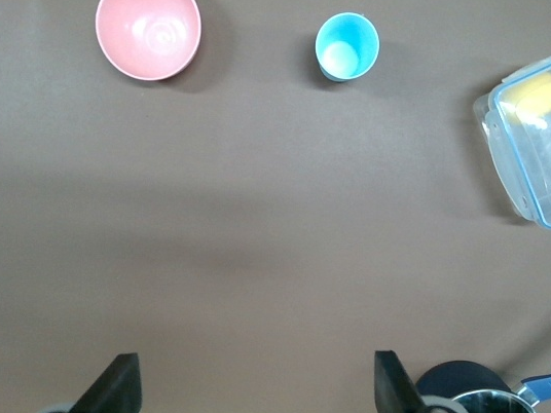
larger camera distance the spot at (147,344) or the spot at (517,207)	The spot at (147,344).
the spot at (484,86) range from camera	55.7cm.
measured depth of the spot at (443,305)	60.0cm.
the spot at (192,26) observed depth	54.0cm.
